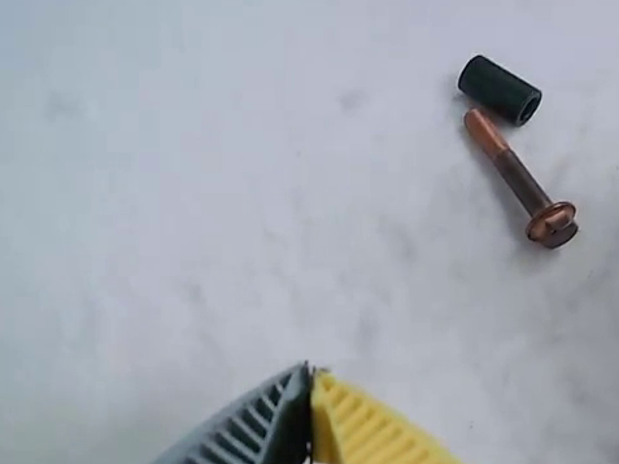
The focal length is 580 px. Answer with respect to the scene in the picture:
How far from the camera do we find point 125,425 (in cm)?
21.6

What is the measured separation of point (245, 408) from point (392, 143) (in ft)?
0.544

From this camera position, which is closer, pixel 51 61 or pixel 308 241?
pixel 308 241

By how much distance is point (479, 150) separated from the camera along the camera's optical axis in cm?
23.9

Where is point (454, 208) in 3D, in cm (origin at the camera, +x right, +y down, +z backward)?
(5.8, -1.0, -22.9)

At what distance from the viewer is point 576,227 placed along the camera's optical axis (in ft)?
0.677

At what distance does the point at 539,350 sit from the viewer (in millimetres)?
196

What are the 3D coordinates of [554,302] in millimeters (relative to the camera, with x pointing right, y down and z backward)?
(87, 25, -203)

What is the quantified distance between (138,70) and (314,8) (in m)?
0.093

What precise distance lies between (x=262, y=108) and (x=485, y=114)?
0.329ft

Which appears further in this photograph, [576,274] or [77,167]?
[77,167]

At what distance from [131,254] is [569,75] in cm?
20.0

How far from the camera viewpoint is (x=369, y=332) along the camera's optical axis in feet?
0.697

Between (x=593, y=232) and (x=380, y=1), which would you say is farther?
(x=380, y=1)

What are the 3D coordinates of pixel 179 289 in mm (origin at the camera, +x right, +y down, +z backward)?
(-52, 23, -239)

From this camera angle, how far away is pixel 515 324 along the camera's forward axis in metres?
0.202

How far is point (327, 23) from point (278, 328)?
156 mm

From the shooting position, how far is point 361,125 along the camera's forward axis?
258 mm

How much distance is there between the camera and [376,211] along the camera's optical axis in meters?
0.236

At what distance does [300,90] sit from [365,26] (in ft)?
0.151

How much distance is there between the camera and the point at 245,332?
8.79 inches
